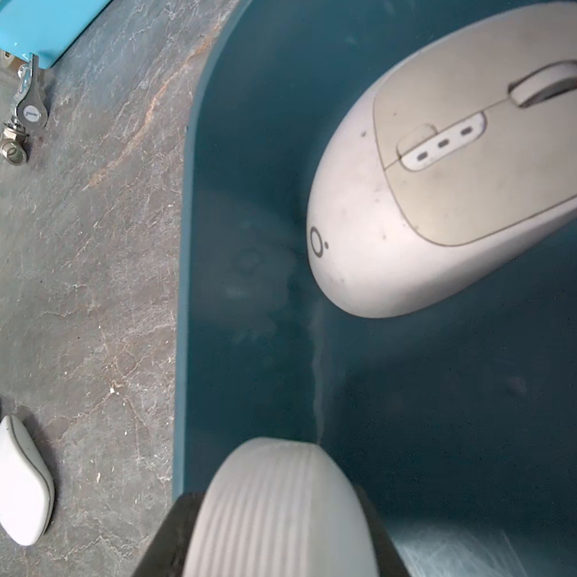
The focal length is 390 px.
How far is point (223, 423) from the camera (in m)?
0.123
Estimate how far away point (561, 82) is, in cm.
9.6
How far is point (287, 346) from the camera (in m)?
0.149
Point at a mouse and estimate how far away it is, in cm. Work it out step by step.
Pixel: (20, 481)
Edges: (7, 415), (32, 544)
Size in the image = √((32 - 7)² + (544 - 415)²) = 131 px
True size ≈ 10.1 cm
Depth = focal length · true size / size in the image = 390 · 10.1 / 131 = 30.1 cm
